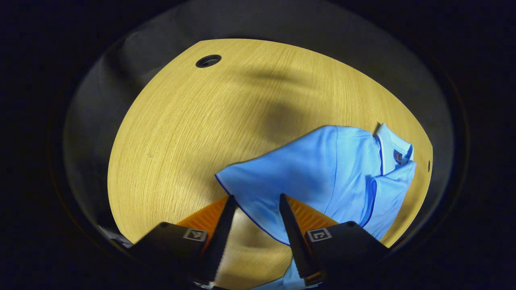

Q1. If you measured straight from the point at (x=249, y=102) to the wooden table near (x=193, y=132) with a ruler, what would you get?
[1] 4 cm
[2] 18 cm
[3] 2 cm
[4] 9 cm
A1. [4] 9 cm

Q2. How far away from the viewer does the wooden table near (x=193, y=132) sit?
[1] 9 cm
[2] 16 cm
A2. [2] 16 cm

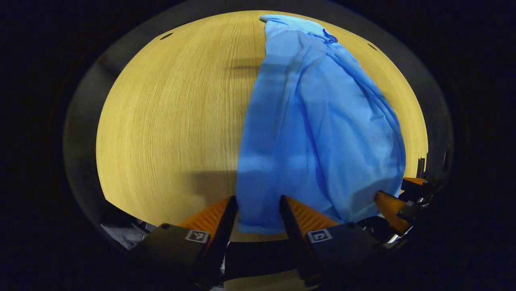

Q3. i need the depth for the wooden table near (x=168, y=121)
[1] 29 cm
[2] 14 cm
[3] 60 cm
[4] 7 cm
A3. [2] 14 cm

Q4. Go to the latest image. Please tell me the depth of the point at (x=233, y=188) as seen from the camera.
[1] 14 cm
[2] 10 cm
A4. [1] 14 cm

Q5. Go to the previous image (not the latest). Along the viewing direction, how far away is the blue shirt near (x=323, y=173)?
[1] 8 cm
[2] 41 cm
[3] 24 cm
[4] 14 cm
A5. [4] 14 cm

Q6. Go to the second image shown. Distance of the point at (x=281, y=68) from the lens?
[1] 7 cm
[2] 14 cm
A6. [2] 14 cm

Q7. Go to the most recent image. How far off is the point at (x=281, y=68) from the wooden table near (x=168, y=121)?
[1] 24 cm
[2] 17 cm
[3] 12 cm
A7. [2] 17 cm

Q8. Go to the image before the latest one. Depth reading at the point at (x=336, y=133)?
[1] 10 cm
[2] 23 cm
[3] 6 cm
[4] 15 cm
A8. [4] 15 cm

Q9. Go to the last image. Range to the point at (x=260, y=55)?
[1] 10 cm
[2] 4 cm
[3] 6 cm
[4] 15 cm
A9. [4] 15 cm

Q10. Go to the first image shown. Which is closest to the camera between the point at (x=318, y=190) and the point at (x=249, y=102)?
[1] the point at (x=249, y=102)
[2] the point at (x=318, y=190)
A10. [2] the point at (x=318, y=190)

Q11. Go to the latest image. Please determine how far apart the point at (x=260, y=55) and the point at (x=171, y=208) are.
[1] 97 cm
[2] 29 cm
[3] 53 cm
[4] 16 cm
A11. [2] 29 cm

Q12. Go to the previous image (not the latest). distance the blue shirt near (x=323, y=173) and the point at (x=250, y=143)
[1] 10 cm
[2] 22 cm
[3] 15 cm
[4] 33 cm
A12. [1] 10 cm

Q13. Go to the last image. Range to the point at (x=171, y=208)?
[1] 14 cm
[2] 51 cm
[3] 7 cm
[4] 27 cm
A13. [1] 14 cm

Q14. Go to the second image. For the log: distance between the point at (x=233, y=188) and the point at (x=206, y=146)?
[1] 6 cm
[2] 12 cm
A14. [1] 6 cm

